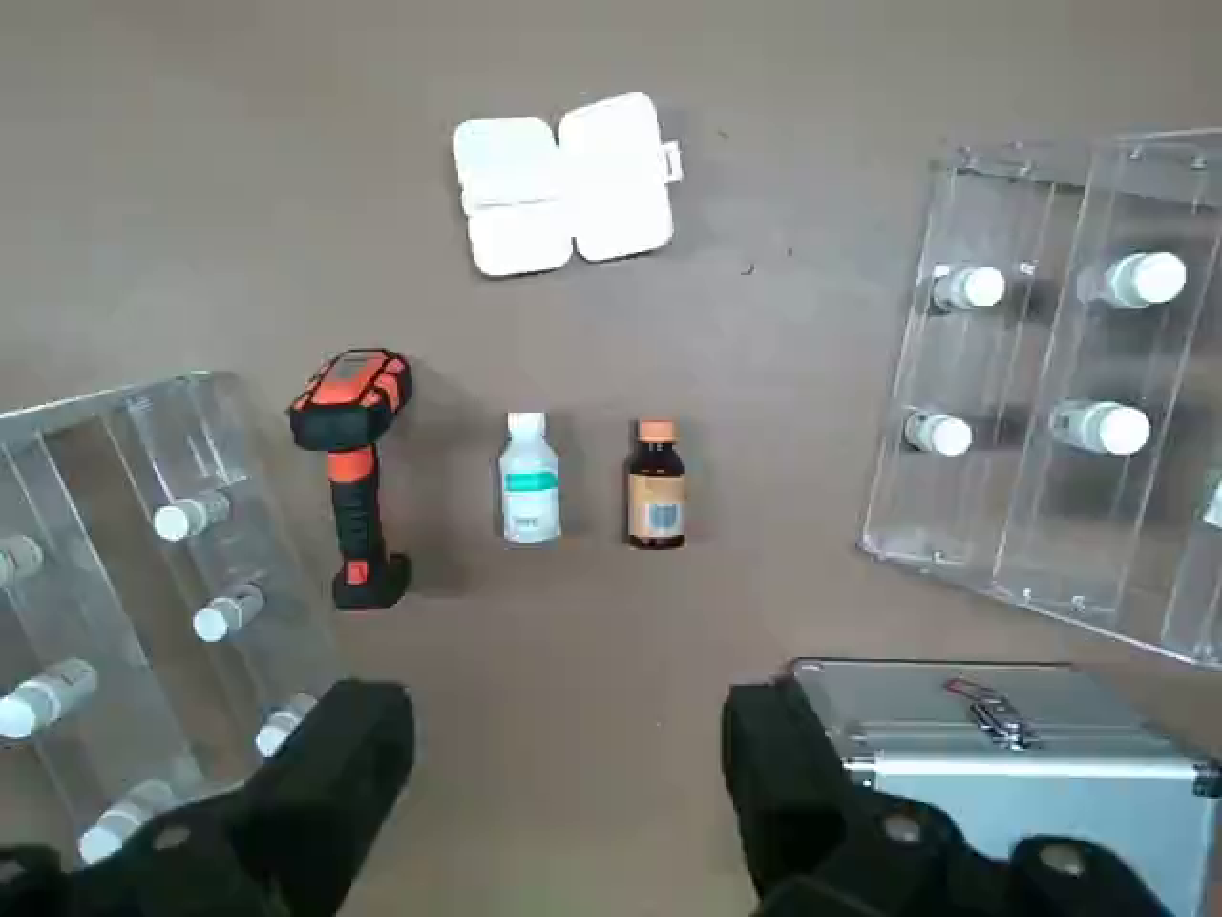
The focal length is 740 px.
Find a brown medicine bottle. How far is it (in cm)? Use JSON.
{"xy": [655, 486], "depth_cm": 56.2}
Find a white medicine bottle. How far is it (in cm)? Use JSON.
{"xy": [529, 478], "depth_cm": 56.1}
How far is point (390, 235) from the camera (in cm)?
57.3
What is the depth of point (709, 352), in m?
0.583
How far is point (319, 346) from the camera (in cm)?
58.9
